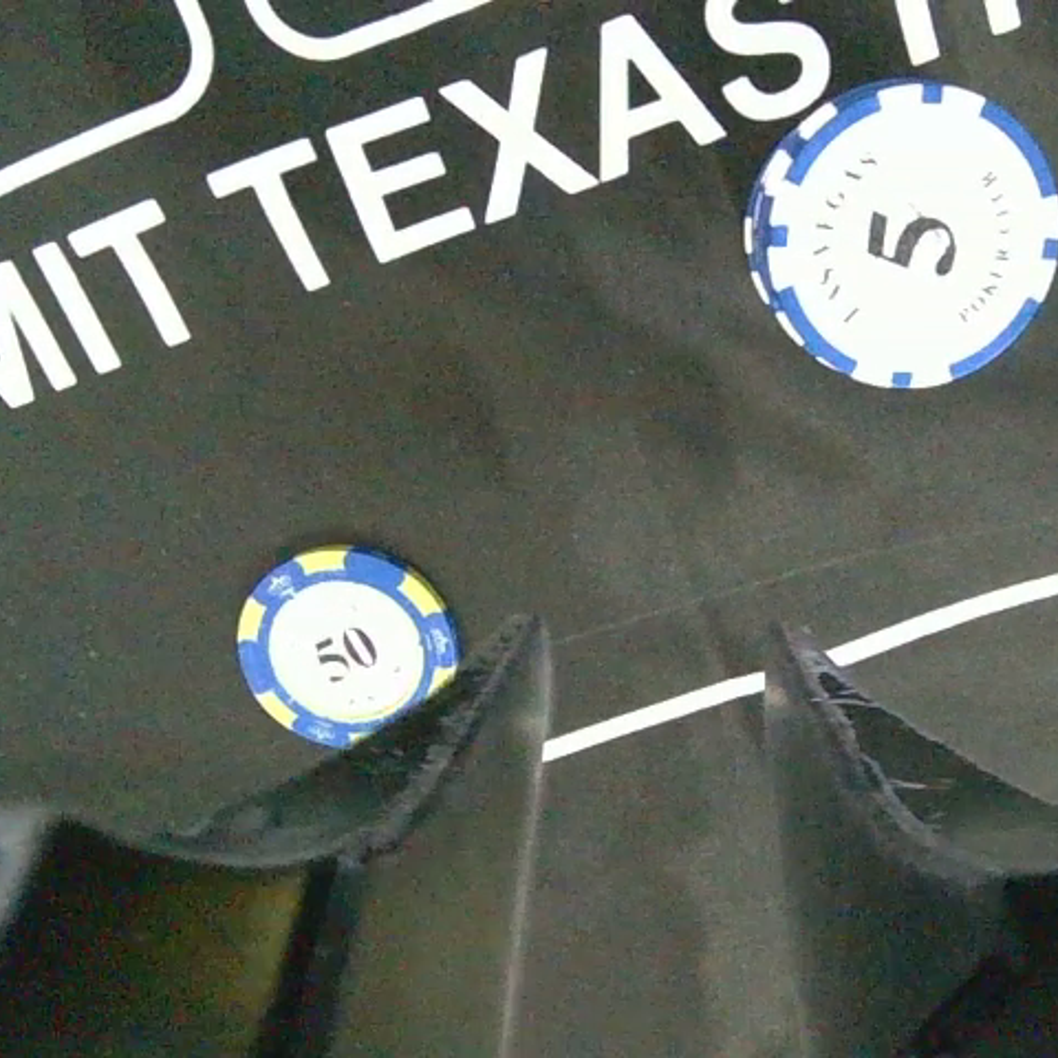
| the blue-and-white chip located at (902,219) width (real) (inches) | 1.6 |
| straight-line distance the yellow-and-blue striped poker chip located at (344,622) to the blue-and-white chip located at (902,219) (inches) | 4.7 |
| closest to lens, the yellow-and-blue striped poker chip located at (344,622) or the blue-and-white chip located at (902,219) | blue-and-white chip |
